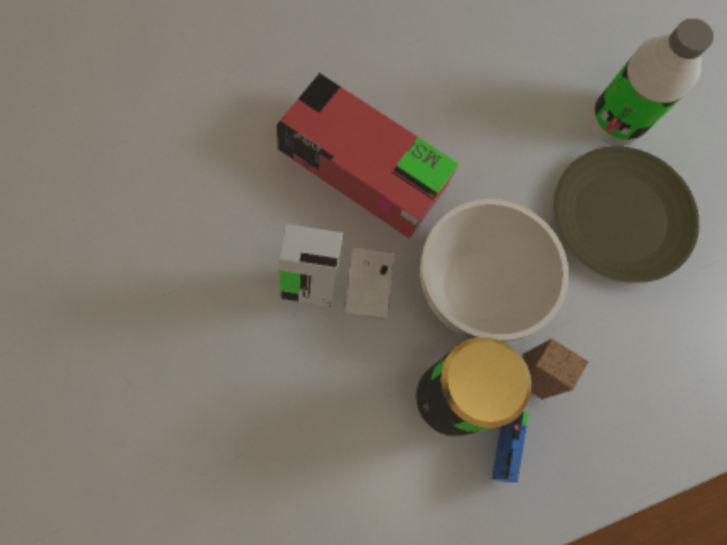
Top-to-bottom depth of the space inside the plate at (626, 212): 1 centimetre
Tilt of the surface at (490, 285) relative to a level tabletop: 0 degrees
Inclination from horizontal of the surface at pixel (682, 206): 29 degrees
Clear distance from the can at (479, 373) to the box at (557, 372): 2 centimetres
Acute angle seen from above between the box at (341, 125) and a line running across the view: 35 degrees
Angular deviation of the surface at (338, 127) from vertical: 90 degrees
